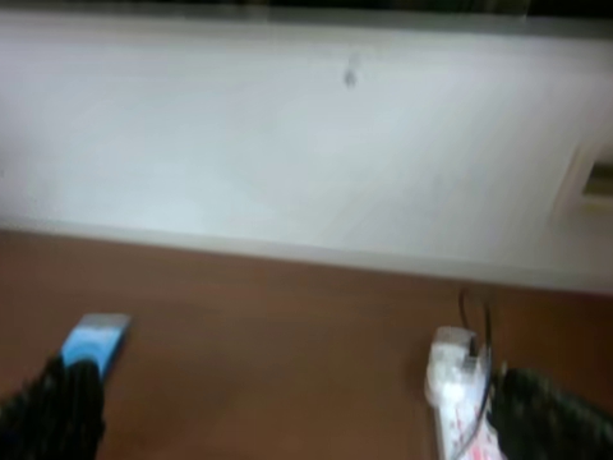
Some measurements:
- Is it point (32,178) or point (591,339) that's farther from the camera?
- point (32,178)
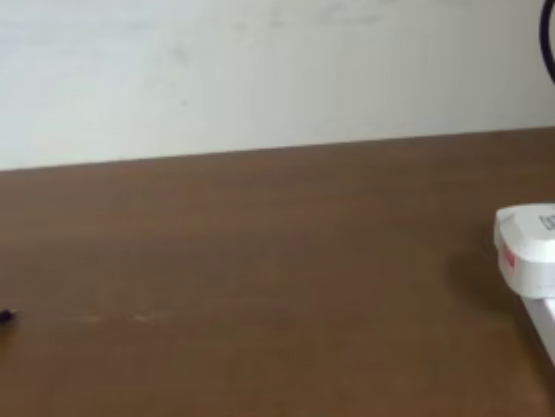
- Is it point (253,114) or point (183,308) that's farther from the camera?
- point (253,114)
